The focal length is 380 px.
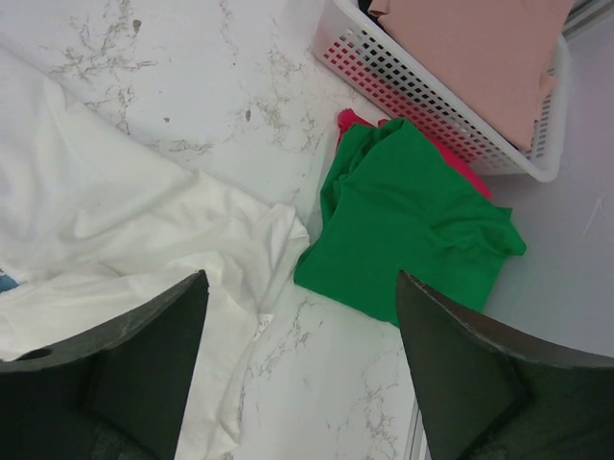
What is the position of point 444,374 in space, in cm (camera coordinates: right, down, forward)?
(3.6, 3.7, 9.6)

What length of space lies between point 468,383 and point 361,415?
0.320 metres

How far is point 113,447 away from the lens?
0.077 meters

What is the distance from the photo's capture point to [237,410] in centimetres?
31.1

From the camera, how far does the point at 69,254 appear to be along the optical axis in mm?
272

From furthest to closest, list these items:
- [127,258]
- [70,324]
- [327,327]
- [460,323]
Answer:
[327,327], [127,258], [70,324], [460,323]

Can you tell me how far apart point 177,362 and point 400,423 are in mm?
344

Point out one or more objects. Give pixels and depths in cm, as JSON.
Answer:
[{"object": "green t-shirt", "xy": [403, 230], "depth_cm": 36.7}, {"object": "white shirt", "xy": [115, 212], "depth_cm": 29.4}]

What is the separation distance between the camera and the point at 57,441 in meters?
0.062

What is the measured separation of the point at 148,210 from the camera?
0.999 feet

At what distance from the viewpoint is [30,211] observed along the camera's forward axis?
0.271 m

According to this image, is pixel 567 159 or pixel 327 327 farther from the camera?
pixel 567 159

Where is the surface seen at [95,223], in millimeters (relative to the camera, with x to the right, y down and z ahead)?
(-162, -6, 287)

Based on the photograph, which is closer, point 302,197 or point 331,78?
point 302,197

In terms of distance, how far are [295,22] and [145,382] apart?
1.456 feet

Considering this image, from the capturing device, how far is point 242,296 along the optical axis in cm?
29.8

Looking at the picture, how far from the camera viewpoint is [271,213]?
344mm

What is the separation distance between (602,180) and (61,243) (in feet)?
1.712
